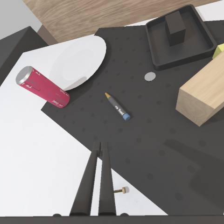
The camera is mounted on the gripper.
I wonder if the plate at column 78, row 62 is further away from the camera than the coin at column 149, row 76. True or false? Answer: true
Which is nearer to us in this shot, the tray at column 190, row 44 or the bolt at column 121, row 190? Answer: the bolt
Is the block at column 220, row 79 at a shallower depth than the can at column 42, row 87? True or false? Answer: true
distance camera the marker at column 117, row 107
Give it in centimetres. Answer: approx. 26.2 centimeters
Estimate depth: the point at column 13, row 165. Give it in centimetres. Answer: approx. 34.1 centimeters
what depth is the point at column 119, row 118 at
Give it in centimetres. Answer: approx. 26.5 centimeters
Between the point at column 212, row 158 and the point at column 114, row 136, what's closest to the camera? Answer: the point at column 212, row 158
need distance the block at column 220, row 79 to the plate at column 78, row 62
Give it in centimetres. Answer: approx. 40.2 centimeters
